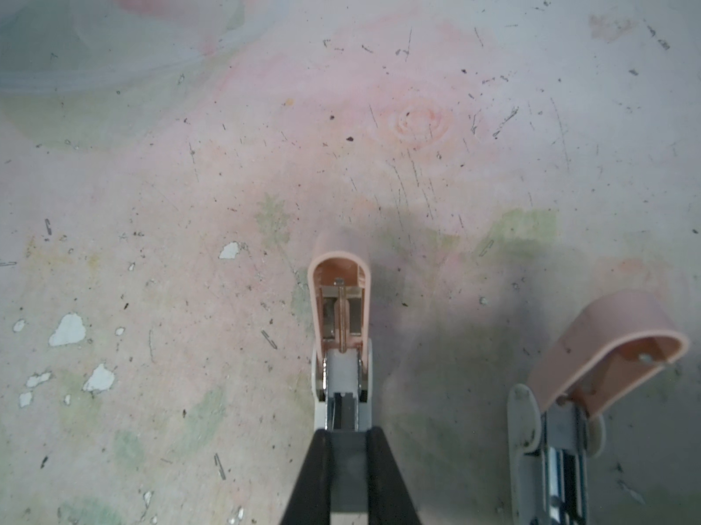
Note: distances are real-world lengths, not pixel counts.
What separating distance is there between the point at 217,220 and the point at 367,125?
11.2 cm

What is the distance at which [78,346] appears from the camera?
162 millimetres

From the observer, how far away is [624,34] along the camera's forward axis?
0.695 feet

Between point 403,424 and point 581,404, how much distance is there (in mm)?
76

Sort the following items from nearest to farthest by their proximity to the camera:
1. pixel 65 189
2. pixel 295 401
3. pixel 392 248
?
1. pixel 295 401
2. pixel 392 248
3. pixel 65 189

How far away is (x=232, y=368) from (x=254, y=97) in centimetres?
17.0

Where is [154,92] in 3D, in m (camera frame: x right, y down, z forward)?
(-0.142, -0.114, 0.215)

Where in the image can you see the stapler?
(341, 317)

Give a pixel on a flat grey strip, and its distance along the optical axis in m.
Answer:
[345, 472], 0.081 m

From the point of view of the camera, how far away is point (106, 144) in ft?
0.67

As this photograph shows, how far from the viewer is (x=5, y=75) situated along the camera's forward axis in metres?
0.23

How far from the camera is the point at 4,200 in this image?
19.4 centimetres

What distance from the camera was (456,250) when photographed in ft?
0.56

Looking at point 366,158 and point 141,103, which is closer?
point 366,158

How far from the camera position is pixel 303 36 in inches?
8.84

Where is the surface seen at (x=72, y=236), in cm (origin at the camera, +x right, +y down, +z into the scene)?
(-17.5, -1.5, 18.3)

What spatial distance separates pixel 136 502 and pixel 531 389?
193mm

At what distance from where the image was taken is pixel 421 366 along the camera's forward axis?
5.97 inches

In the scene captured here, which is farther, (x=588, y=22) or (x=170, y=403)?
(x=588, y=22)
